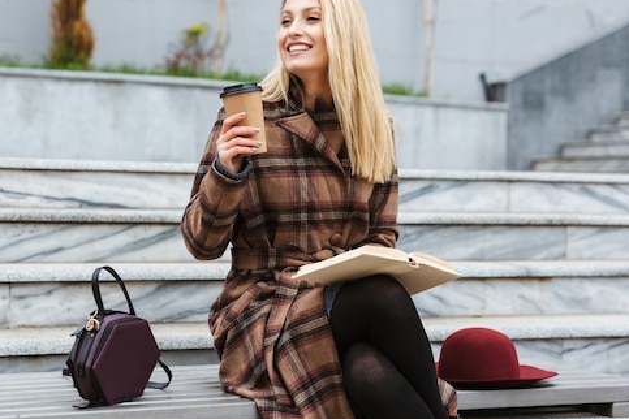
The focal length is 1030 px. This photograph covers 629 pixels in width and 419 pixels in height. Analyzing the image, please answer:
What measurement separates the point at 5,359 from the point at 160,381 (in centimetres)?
63

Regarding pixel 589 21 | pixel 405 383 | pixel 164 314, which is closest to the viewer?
pixel 405 383

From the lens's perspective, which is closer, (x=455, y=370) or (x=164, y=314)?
(x=455, y=370)

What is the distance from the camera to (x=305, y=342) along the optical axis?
2.55 meters

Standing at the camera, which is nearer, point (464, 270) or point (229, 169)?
point (229, 169)

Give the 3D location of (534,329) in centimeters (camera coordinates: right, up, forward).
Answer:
(79, -43, 372)

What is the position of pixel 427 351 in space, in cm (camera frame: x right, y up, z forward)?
(27, -34, 248)

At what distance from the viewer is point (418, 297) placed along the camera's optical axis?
3.95 m

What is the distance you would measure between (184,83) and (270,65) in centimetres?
173

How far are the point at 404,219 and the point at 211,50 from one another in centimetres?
333

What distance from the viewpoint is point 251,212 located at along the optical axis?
2723 millimetres

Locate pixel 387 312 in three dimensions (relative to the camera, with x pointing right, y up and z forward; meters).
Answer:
(0.17, -0.25, 2.45)

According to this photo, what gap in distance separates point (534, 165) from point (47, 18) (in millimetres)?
3638

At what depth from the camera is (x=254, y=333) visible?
261 cm

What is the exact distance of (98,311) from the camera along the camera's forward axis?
96.0 inches

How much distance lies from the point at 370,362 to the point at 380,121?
72cm

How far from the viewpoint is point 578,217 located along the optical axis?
454cm

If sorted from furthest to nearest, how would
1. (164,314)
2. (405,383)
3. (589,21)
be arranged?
(589,21), (164,314), (405,383)

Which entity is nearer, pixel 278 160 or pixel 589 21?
pixel 278 160

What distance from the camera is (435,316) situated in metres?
4.01

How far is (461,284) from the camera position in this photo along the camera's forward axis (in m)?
4.04

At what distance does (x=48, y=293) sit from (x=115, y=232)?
1.45 feet

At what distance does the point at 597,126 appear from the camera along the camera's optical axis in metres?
8.01
